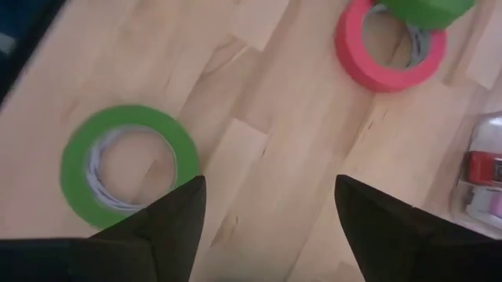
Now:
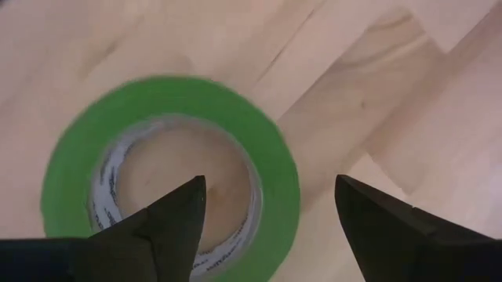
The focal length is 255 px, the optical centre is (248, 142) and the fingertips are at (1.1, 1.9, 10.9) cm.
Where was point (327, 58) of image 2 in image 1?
[196, 72]
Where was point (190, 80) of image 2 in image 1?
[124, 106]
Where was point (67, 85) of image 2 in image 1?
[57, 129]
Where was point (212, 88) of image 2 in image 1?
[138, 107]
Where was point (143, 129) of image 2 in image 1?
[105, 140]
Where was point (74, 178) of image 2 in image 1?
[75, 173]
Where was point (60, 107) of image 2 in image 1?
[55, 142]
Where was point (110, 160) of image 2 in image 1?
[91, 161]
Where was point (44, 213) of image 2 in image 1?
[65, 195]
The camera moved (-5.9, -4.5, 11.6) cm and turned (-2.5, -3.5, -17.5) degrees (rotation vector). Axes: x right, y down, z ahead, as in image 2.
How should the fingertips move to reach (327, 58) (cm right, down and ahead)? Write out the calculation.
Match in image 1: (196, 72)
Lens distortion: small
With the camera's turn undone = (196, 72) rotated by (2.5, 3.5, 17.5) degrees = (236, 50)
Shift in x = 236 - 327 = -91 px
Pixels from centre = 236 - 248 = -12 px
Depth = (focal length * move right - pixels from centre * move ahead) / shift = (255 * (-5.9) - (-12) * 11.6) / (-91) = (-1504.5 - (-139.2)) / (-91) = -1365.3 / (-91) = 15.0 cm
Right of the camera = (x - centre x) * depth / focal length = (327 - 248) * 15.0 / 255 = 4.6 cm
Down from the camera = (y - centre y) * depth / focal length = (58 - 142) * 15.0 / 255 = -4.9 cm
From the fingertips = (right, down, depth) - fingertips = (4.6, -4.9, 15.0) - (1.1, 1.9, 10.9) = (3.5, -6.8, 4.1) cm
Between the fingers? no
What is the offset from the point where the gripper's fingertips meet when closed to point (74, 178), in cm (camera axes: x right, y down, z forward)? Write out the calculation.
Match in image 1: (75, 173)
Lens distortion: small
With the camera's turn undone = (75, 173) rotated by (2.5, 3.5, 17.5) degrees = (97, 112)
Shift in y = 112 - 178 = -66 px
Pixels from centre = 112 - 142 = -30 px
Depth = (focal length * move down - pixels from centre * move ahead) / shift = (255 * (-4.5) - (-30) * 11.6) / (-66) = (-1147.5 - (-348)) / (-66) = -799.5 / (-66) = 12.1 cm
Right of the camera ~ -8.4 cm
Down from the camera ~ 1.7 cm
From the fingertips = (right, down, depth) - fingertips = (-8.4, 1.7, 12.1) - (1.1, 1.9, 10.9) = (-9.5, -0.2, 1.2) cm
Between the fingers? no
